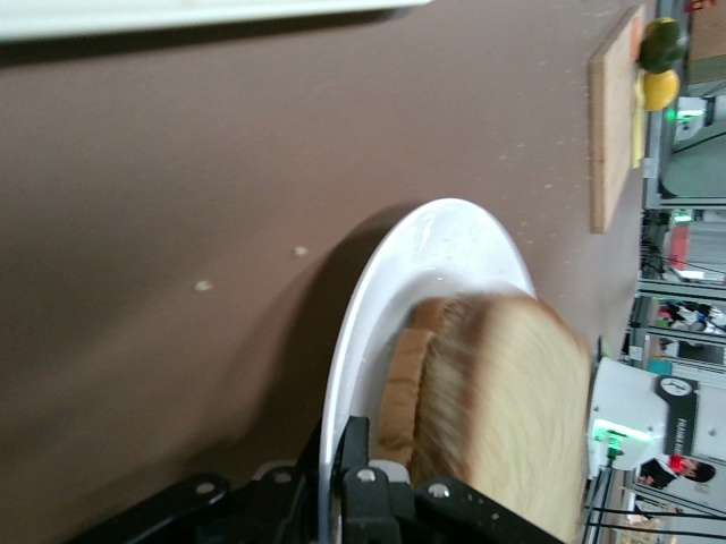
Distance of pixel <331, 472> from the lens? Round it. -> 13 cm
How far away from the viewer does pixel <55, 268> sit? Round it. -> 10 cm
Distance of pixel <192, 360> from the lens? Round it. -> 13 cm
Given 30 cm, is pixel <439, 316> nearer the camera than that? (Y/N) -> Y
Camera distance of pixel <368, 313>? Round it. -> 17 cm
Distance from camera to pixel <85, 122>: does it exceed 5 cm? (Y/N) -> Y
